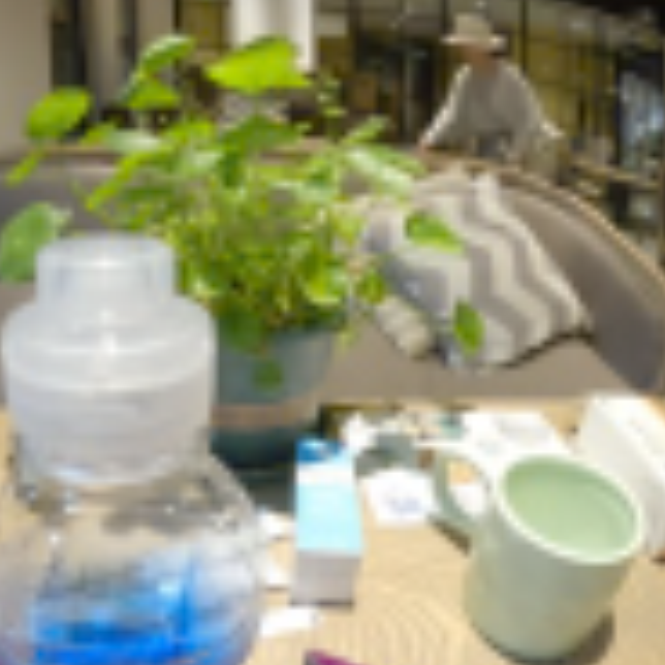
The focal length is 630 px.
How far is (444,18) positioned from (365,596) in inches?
258.55

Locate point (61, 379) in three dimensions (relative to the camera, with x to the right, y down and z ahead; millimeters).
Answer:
(-44, 7, 96)

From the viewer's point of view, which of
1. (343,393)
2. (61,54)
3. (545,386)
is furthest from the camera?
(61,54)

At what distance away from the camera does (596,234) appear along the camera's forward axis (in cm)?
140.0

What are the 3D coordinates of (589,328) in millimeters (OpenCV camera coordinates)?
(607, -27, 1386)

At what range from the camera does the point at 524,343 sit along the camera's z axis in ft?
4.139

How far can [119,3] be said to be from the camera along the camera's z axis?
4.521 meters

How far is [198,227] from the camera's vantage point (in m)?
0.352

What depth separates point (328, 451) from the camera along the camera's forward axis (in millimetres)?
416

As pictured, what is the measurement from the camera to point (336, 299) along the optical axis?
0.366m

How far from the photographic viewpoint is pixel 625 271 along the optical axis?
4.276 ft

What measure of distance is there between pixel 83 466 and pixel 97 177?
1393 millimetres

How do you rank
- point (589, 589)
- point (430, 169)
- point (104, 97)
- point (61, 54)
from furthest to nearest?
point (104, 97) > point (61, 54) > point (430, 169) > point (589, 589)

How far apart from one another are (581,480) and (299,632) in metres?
0.197

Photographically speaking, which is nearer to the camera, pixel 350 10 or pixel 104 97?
pixel 104 97

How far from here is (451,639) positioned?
32.5 centimetres

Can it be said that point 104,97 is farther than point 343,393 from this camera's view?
Yes

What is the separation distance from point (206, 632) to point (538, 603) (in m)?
0.249

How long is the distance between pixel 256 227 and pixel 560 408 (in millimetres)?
399

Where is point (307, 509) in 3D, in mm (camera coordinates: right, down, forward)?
(-12, 101, 356)

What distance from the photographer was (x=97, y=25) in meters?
4.033

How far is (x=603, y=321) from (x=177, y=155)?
124.6 centimetres

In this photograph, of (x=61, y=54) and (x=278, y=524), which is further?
(x=61, y=54)
